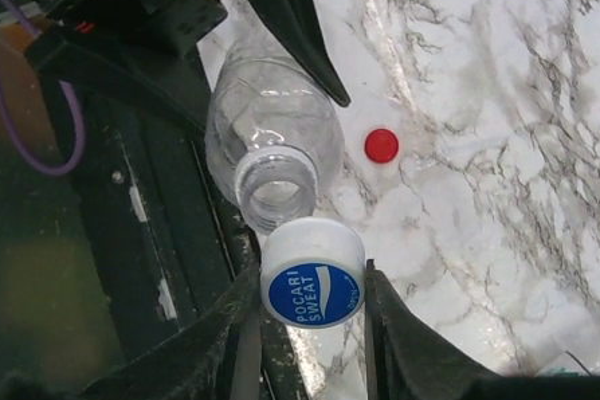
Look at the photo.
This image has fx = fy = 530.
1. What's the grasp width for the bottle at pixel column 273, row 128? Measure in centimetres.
6.2cm
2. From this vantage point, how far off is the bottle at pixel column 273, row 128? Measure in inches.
8.3in
